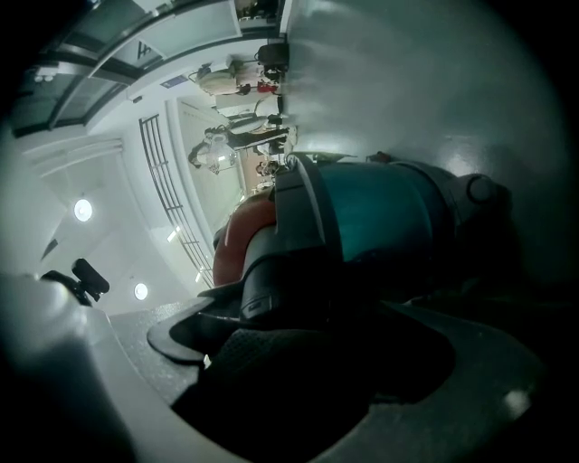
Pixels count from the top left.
- Tell me how far it is between point [198, 230] and point [168, 288]. Give it in meters. Round it.
- 3.3 meters
- Tell me how far it is between point [255, 250] and point [327, 121]. Give it in meters. Round it.
- 1.0 meters
- Tell me how far it is between point [178, 158] and point [214, 220]. Give it in meters. Round it.
- 2.1 meters
- In this photo, does point [168, 288] lie less than 3 meters from the point the shot was taken from? Yes or no?
- no
- How far does point [198, 230] lie from the point of view of this shot, in meters? Round it.
- 3.5 meters
- Taking point [314, 203] as the closer one, how much farther is point [214, 220], in meters? Round it.
- 3.9 meters
